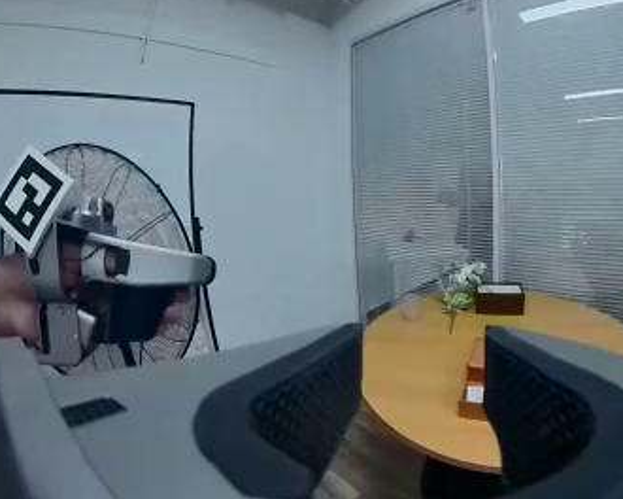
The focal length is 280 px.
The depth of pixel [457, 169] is 135 cm.
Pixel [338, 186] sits 215 cm from the camera.
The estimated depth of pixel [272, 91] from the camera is 189 cm.
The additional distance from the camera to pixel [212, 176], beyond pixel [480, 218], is 50 cm.
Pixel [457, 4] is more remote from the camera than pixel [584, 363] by 104 cm.
